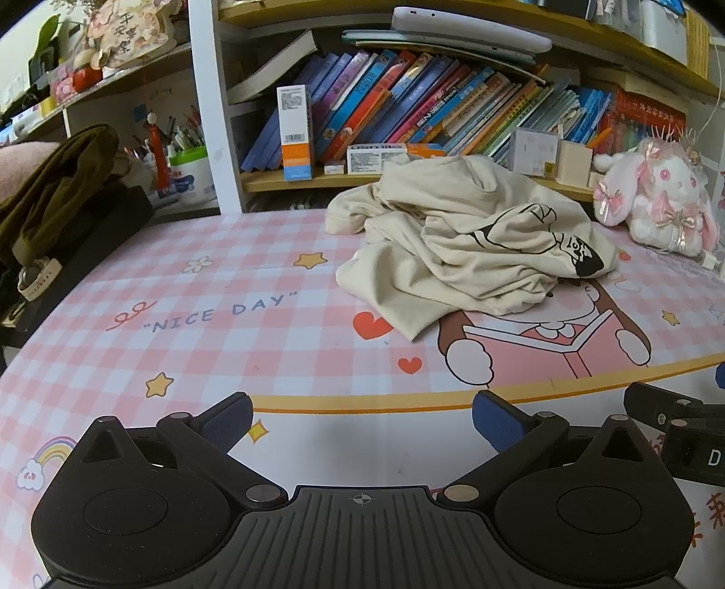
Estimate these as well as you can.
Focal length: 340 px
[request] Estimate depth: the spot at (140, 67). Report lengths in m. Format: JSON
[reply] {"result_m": 0.386}
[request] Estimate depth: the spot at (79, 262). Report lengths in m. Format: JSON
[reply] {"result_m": 0.344}
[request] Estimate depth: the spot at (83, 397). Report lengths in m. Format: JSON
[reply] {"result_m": 0.194}
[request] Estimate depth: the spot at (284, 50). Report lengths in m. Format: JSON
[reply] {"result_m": 0.363}
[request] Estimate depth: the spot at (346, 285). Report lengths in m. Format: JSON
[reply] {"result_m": 0.292}
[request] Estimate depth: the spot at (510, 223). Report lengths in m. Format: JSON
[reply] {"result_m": 0.279}
